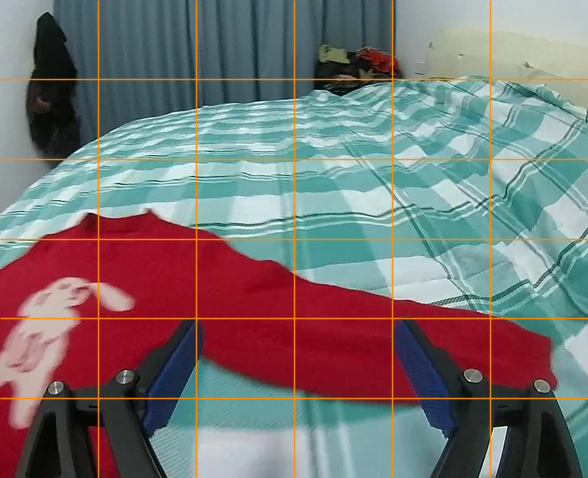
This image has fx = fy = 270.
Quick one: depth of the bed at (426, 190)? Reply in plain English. Seen from the camera, the bed at (426, 190) lies at a depth of 414 millimeters.
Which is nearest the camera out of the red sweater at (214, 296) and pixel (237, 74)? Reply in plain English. Of the red sweater at (214, 296) and pixel (237, 74), the camera is closer to the red sweater at (214, 296).
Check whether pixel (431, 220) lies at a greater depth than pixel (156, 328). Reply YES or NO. YES
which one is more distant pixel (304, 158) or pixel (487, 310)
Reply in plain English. Between pixel (487, 310) and pixel (304, 158), the one that lies farther from the camera is pixel (304, 158).
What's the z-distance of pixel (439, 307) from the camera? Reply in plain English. From where the picture was taken, pixel (439, 307) is about 224 millimeters away.
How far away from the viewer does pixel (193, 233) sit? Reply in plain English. Relative to the camera, pixel (193, 233) sits at a depth of 335 millimeters.
